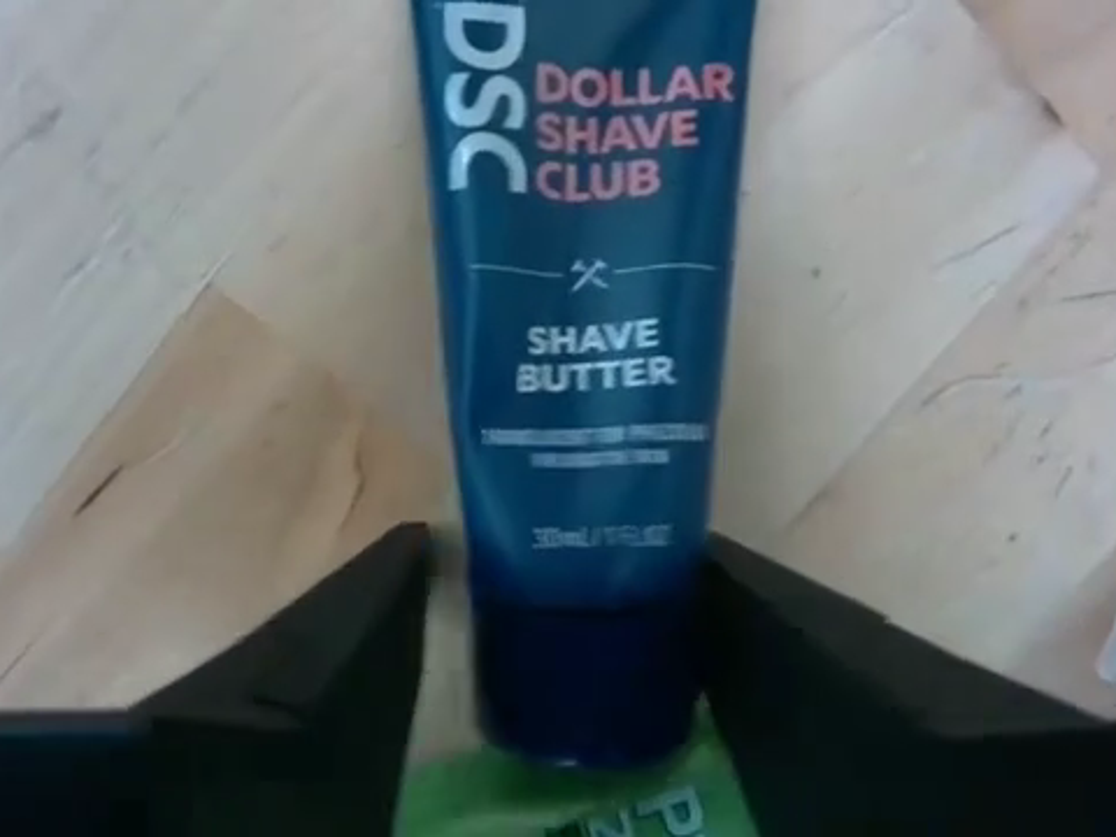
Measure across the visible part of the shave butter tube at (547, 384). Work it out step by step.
Actual size ≈ 3.1 cm
Edge pixels: (447, 384), (719, 384)
Apparent size = 719 - 447 = 272 px
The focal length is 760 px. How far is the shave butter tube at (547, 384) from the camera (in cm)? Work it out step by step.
Distance = focal length · actual size / apparent size = 760 · 3.1 / 272 = 8.7 cm
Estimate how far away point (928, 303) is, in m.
0.107
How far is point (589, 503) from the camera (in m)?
0.085
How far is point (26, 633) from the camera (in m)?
0.105
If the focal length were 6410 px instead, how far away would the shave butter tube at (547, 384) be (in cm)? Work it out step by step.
Distance = focal length · actual size / apparent size = 6410 · 3.1 / 272 = 73.1 cm
